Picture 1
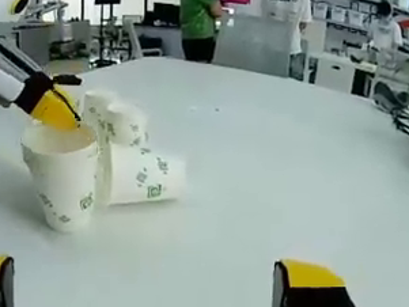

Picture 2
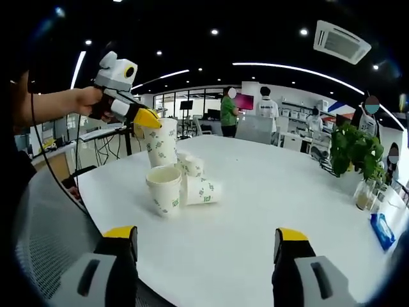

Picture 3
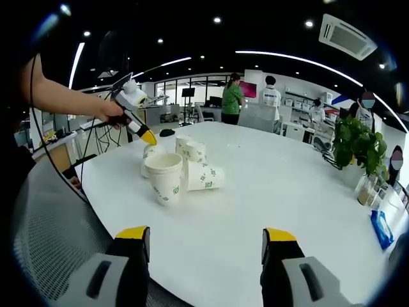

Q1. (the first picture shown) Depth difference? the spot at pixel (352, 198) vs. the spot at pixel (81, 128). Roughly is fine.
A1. Approx. 12 cm

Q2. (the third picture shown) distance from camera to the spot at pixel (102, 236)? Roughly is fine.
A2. Approx. 17 cm

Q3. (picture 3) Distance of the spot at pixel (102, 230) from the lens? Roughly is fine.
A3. Approx. 19 cm

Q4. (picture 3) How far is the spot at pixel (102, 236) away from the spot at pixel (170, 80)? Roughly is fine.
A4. Approx. 572 cm

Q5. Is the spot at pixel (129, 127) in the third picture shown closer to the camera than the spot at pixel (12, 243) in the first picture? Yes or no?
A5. No

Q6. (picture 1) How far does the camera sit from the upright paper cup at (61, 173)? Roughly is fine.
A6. Approx. 22 cm

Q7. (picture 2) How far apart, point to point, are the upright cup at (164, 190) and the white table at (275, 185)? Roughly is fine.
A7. Approx. 36 cm

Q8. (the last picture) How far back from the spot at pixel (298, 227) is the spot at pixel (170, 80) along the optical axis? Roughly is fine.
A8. Approx. 437 cm

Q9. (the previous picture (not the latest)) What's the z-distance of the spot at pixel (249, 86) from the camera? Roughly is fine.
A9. Approx. 403 cm

